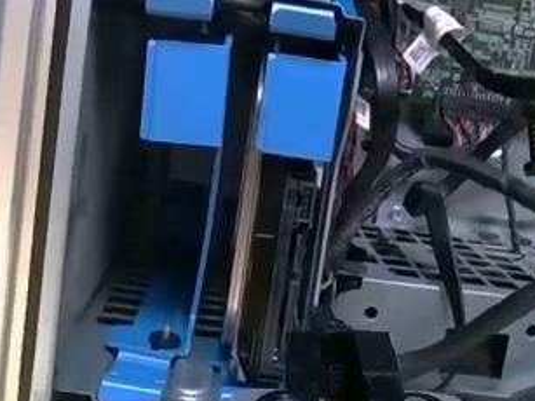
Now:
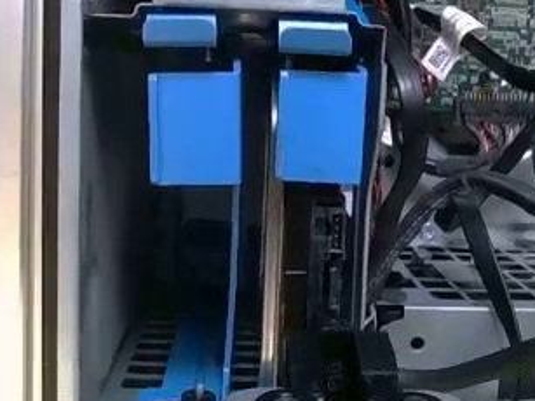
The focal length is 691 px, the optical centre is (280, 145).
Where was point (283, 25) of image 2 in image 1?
[275, 7]
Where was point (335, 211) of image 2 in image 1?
[307, 184]
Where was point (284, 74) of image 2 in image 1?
[272, 56]
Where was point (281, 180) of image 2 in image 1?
[260, 151]
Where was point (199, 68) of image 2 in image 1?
[195, 39]
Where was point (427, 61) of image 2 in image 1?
[408, 55]
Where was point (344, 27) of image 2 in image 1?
[330, 14]
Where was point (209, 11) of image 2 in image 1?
out of view
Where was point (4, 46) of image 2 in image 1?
out of view
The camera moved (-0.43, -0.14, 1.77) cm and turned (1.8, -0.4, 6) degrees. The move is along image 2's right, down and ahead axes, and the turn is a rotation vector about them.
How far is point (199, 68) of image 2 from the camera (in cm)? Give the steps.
In image 1: (195, 39)
Lens distortion: small
Without the rotation = (195, 39) rotated by (-1.8, 0.4, -6) degrees = (191, 70)
Shift in x = 191 - 199 = -8 px, too small to triangulate
Depth by eye ≈ 16.0 cm
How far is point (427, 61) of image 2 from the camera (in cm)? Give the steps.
In image 1: (408, 55)
Lens distortion: small
Without the rotation = (408, 55) rotated by (-1.8, 0.4, -6) degrees = (404, 64)
Shift in x = 404 - 427 = -23 px
Pixels from centre = 404 - 280 = 124 px
Depth = (focal length · move right - pixels from centre · move ahead) / shift = (691 · (-0.43) - 124 · 1.77) / (-23) = (-297.13 - 219.48) / (-23) = -516.61 / (-23) = 22.5 cm
